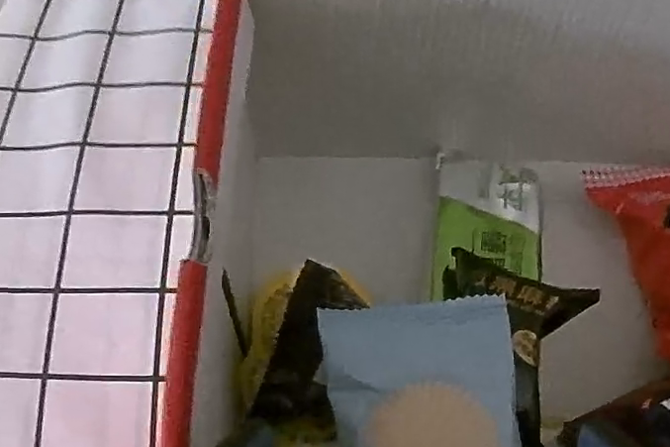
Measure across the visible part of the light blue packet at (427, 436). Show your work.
True span: about 5.1 cm
Opposite edges: (339, 443), (516, 430)
Span in pixels = sqrt((516 - 339)^2 + (443 - 430)^2) = 177 px
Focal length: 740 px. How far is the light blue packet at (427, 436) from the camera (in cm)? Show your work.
Distance from the camera = focal length * true span / span in pixels = 740 * 5.1 / 177 = 21.3 cm
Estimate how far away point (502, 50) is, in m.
0.28
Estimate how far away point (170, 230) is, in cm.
30.4
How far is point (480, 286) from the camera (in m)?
0.25
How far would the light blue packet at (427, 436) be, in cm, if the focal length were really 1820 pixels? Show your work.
Distance from the camera = focal length * true span / span in pixels = 1820 * 5.1 / 177 = 52.4 cm
